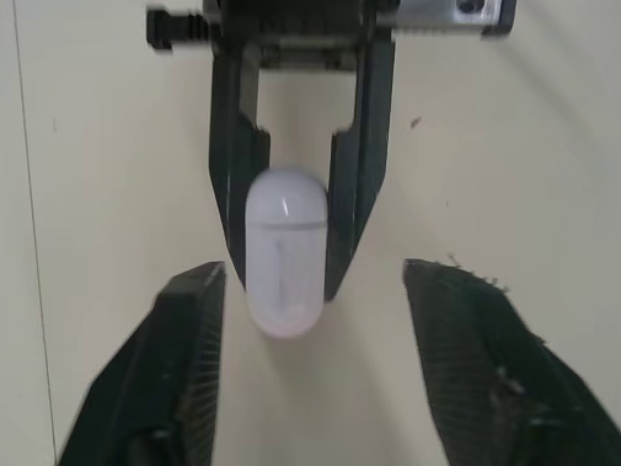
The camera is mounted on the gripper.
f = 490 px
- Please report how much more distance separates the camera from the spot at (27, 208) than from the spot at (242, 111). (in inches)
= 6.2
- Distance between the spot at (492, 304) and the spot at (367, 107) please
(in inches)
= 2.9
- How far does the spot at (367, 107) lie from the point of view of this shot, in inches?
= 5.2
